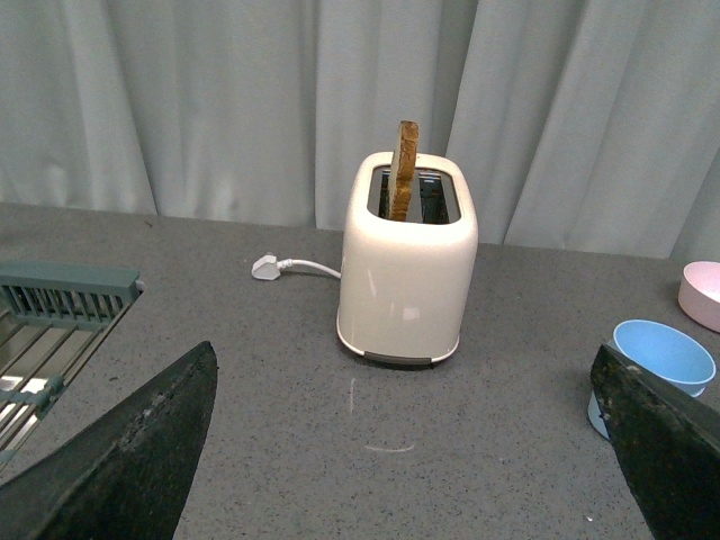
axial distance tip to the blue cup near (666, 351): 25 cm.
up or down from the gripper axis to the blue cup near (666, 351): Down.
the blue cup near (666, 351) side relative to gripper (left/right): Right.
